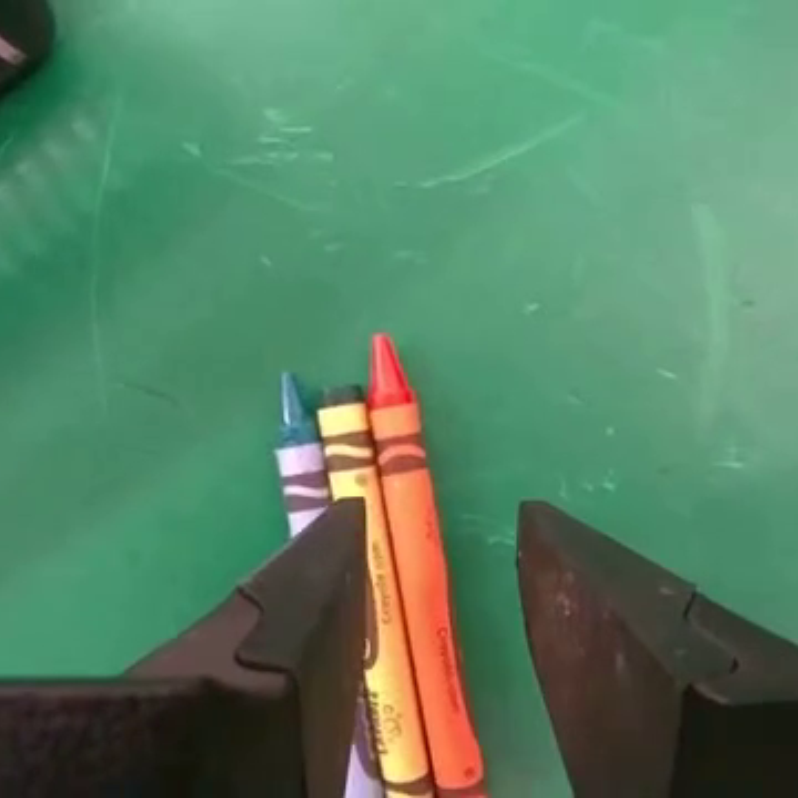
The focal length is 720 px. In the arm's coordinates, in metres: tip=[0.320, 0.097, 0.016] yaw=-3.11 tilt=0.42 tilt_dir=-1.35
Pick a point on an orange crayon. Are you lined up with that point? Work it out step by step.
Orange crayon: pixel (413, 522)
Going straight down, the gripper lands at: (445, 521)
Gap right in the image ~ -0.005 m
Gap up in the image ~ 0.000 m
Image right, in the arm's axes = (cos(yaw), sin(yaw)) = (cos(-3.11), sin(-3.11)) = (-1.000, -0.032)
Image up, in the arm's axes = (-sin(yaw), cos(yaw)) = (0.032, -1.000)
Move = gap right * image right + gap up * image up = -0.005 * (-1.000, -0.032) + 0.000 * (0.032, -1.000) = (0.005, 0.000) m
Target = tip + move = (0.320, 0.097) + (0.005, 0.000) = (0.325, 0.097) m
Distance to move = sqrt(0.005**2 + 0.000**2) = 0.005 m
Lined up (within 0.02 m)? 0.005 < 0.02, so yes
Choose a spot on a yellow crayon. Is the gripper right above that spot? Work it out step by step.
Yellow crayon: pixel (353, 453)
Going straight down, the gripper lands at: (445, 521)
Gap right in the image ~ -0.015 m
Gap up in the image ~ 0.012 m
Image right, in the arm's axes = (cos(yaw), sin(yaw)) = (cos(-3.11), sin(-3.11)) = (-1.000, -0.032)
Image up, in the arm's axes = (-sin(yaw), cos(yaw)) = (0.032, -1.000)
Move = gap right * image right + gap up * image up = -0.015 * (-1.000, -0.032) + 0.012 * (0.032, -1.000) = (0.015, -0.012) m
Target = tip + move = (0.320, 0.097) + (0.015, -0.012) = (0.335, 0.085) m
Distance to move = sqrt(0.015**2 + (-0.012)**2) = 0.019 m
Lined up (within 0.02 m)? 0.019 < 0.02, so yes
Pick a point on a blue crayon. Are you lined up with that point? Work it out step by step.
Blue crayon: pixel (300, 444)
Going straight down, the gripper lands at: (445, 521)
Gap right in the image ~ -0.025 m
Gap up in the image ~ 0.014 m
Image right, in the arm's axes = (cos(yaw), sin(yaw)) = (cos(-3.11), sin(-3.11)) = (-1.000, -0.032)
Image up, in the arm's axes = (-sin(yaw), cos(yaw)) = (0.032, -1.000)
Move = gap right * image right + gap up * image up = -0.025 * (-1.000, -0.032) + 0.014 * (0.032, -1.000) = (0.025, -0.013) m
Target = tip + move = (0.320, 0.097) + (0.025, -0.013) = (0.345, 0.084) m
Distance to move = sqrt(0.025**2 + (-0.013)**2) = 0.028 m
Lined up (within 0.02 m)? 0.028 >= 0.02, so no
